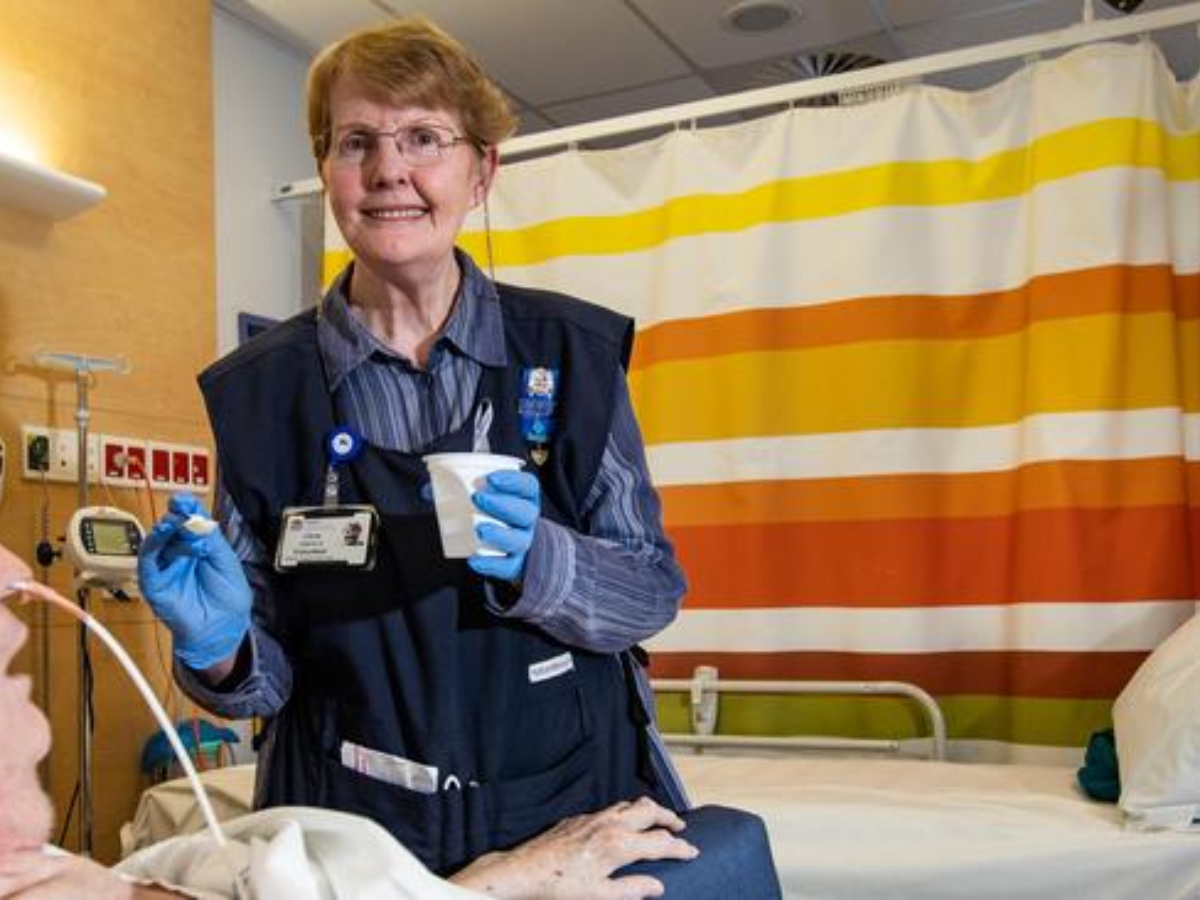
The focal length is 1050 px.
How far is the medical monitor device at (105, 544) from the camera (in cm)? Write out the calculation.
Edge pixels: (108, 505), (108, 590)
True span: about 19.9 cm
Span in the image = 590 - 505 = 85 px
Distance = focal length * true span / span in the image = 1050 * 19.9 / 85 = 245.8 cm
